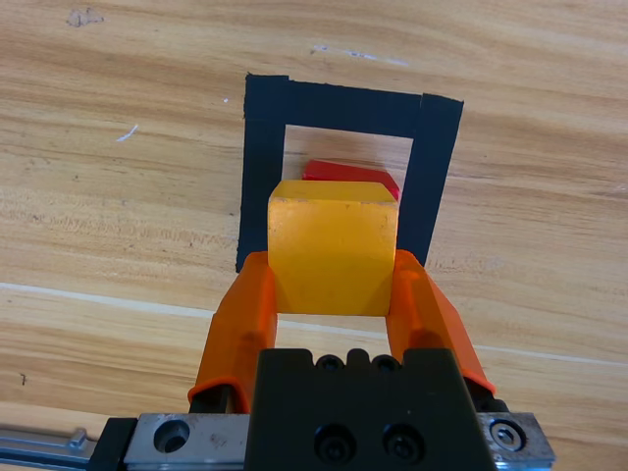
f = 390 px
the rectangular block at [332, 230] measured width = 4.1 cm
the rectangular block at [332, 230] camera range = 12.2 cm
